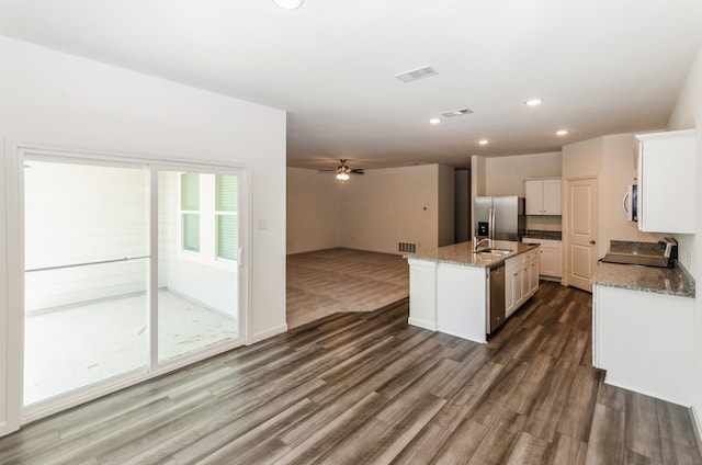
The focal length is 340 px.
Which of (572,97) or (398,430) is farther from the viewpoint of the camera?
(572,97)

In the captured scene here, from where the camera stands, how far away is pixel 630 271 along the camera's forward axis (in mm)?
3359

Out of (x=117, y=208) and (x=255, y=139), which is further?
(x=255, y=139)

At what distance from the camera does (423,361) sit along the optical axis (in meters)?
3.35

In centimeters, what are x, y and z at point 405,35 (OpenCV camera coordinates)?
(35, -128, 221)

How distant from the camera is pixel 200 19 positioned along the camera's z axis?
2.04 meters

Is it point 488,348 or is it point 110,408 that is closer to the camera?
point 110,408

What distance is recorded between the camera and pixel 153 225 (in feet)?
9.94

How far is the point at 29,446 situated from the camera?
2166mm

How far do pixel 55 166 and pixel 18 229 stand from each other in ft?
1.73

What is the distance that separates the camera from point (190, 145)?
3.16m

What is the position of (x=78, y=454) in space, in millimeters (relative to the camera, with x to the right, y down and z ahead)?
(-1679, 1368, 2096)

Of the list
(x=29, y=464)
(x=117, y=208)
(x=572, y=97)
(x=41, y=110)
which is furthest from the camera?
(x=572, y=97)

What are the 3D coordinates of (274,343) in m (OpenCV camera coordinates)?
(-0.84, 1.23, 3.75)

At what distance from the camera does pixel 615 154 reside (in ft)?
17.6

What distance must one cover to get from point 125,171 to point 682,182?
14.8 ft

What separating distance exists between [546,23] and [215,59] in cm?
228

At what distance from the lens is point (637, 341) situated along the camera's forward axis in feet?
9.19

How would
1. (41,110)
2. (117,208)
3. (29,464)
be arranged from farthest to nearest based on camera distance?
(117,208)
(41,110)
(29,464)

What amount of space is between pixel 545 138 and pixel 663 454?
4.73m

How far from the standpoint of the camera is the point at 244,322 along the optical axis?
371cm

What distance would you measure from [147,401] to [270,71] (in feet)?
9.24

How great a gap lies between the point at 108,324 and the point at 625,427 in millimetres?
4100
